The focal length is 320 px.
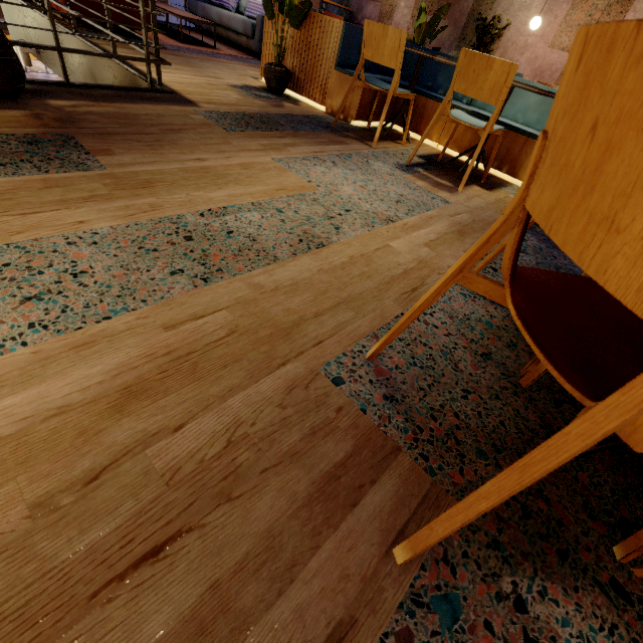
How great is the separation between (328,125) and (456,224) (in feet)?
6.59

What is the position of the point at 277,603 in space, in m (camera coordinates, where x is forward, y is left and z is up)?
(0.58, 0.08, -0.51)

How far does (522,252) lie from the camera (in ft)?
6.74

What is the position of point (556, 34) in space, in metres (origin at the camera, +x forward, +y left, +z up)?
(6.55, -4.78, 5.85)

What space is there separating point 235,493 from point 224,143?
2290mm

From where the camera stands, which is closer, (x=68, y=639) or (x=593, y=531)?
(x=68, y=639)

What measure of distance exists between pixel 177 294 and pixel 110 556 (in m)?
0.73

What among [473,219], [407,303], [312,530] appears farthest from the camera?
[473,219]

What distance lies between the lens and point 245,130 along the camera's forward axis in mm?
2568

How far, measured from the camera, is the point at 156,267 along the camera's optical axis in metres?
1.16

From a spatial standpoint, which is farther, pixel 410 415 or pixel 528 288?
pixel 410 415

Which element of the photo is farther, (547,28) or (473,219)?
(547,28)

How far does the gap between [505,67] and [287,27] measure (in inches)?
109

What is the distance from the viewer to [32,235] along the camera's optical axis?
113 centimetres

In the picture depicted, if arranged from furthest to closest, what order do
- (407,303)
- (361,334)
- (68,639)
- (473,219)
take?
(473,219) → (407,303) → (361,334) → (68,639)

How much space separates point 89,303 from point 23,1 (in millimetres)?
6348

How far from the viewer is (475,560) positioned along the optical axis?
2.33 feet

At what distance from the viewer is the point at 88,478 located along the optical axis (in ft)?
2.15

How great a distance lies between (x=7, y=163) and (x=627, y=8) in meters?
9.60

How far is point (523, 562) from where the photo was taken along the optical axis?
731mm

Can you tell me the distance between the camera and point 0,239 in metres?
1.08

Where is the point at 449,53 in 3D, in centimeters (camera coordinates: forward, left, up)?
(790, -315, 658)

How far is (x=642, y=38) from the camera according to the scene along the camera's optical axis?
0.35 m
